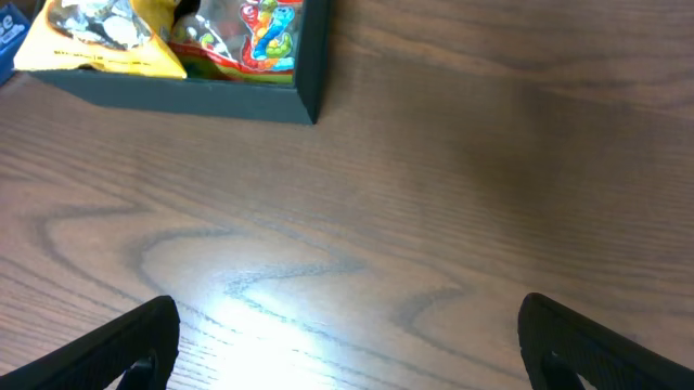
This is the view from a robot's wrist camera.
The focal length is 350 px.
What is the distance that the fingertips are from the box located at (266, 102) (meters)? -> 0.20 meters
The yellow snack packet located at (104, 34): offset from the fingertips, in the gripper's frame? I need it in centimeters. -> left by 17 centimeters / up by 7 centimeters / forward by 19 centimeters
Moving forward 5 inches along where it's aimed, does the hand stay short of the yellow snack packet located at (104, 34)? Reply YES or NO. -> YES
